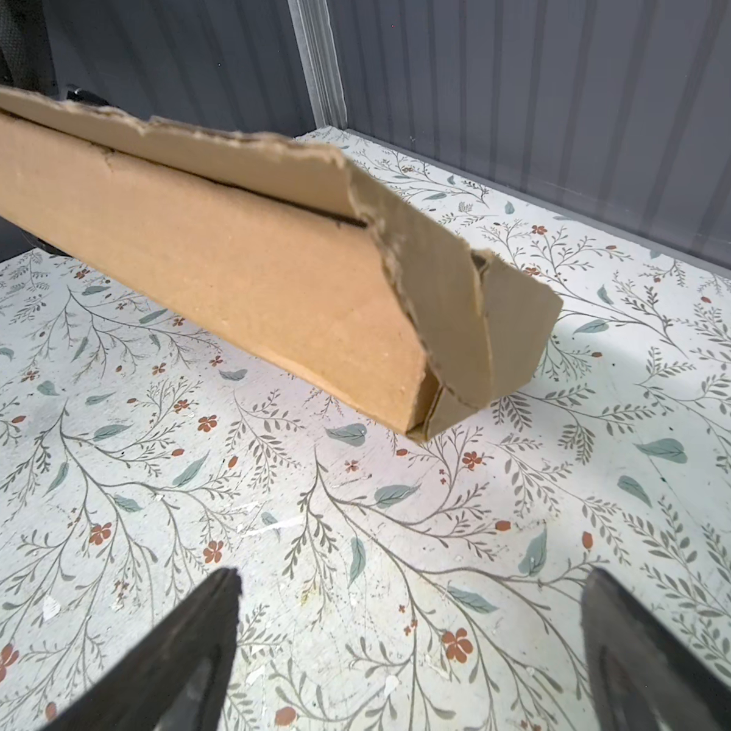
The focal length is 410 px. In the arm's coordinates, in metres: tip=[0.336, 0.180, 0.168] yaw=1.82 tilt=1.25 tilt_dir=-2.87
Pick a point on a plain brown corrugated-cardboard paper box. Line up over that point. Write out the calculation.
Plain brown corrugated-cardboard paper box: at (246, 226)
Going straight down, the gripper lands at: (427, 701)
Error right in the picture ≈ -0.046 m
Error up in the picture ≈ 0.086 m
Picture right, in the arm's axes = (cos(yaw), sin(yaw)) = (cos(1.82), sin(1.82)) = (-0.247, 0.969)
Picture up, in the arm's axes = (-sin(yaw), cos(yaw)) = (-0.969, -0.247)
Move = error right × picture right + error up × picture up = -0.046 × (-0.247, 0.969) + 0.086 × (-0.969, -0.247) = (-0.072, -0.066) m
Goal = tip + move = (0.336, 0.180) + (-0.072, -0.066) = (0.264, 0.114) m
Length of the move = √((-0.072)² + (-0.066)²) = 0.098 m
Lined up already (within 0.02 m)? 0.098 ≥ 0.02, so no
